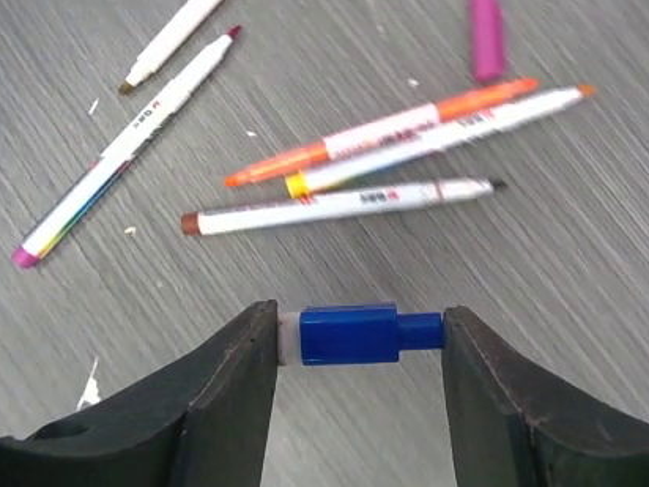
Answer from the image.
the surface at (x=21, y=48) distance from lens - 27.7 cm
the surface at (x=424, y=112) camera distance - 25.5 cm
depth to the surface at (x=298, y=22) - 27.0 cm
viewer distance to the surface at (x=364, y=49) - 26.7 cm
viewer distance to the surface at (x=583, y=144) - 25.8 cm
